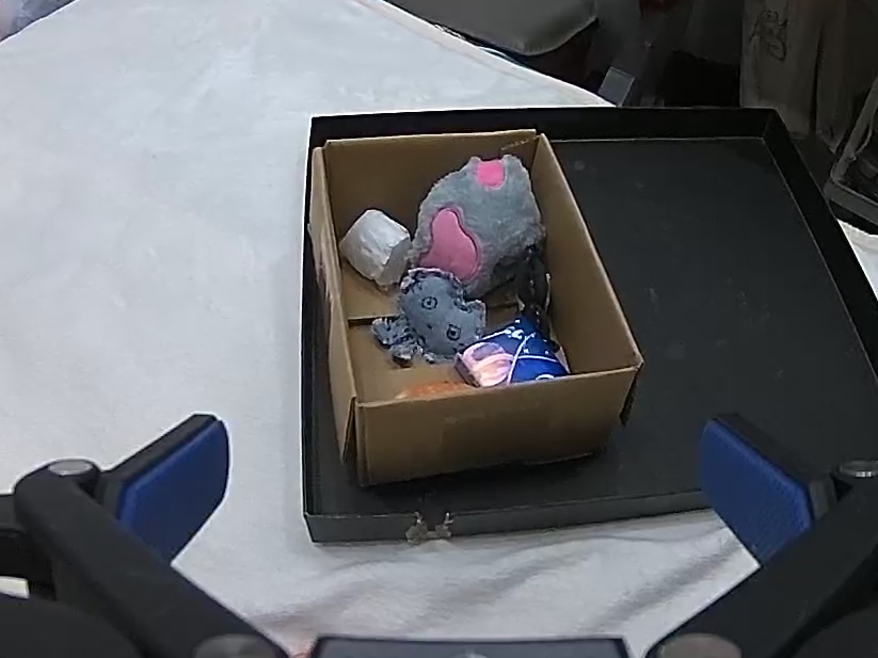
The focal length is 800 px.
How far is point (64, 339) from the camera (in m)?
0.503
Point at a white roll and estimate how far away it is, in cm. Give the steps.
Position in the image: (372, 247)
Edges: (352, 227), (404, 267)
Apparent size = sqrt((404 - 352)^2 + (267 - 227)^2) = 66 px
Actual size ≈ 4.6 cm
Distance from the camera = focal length * actual size / apparent size = 800 * 4.6 / 66 = 55.8 cm
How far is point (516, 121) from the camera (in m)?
0.663
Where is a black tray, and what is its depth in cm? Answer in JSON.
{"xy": [752, 310], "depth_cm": 56.6}
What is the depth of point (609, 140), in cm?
68.6
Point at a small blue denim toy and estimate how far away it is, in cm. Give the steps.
Position in the image: (432, 324)
Edges: (394, 358), (461, 284)
Apparent size = sqrt((461 - 394)^2 + (358 - 284)^2) = 100 px
Actual size ≈ 6.5 cm
Distance from the camera = focal length * actual size / apparent size = 800 * 6.5 / 100 = 52.0 cm
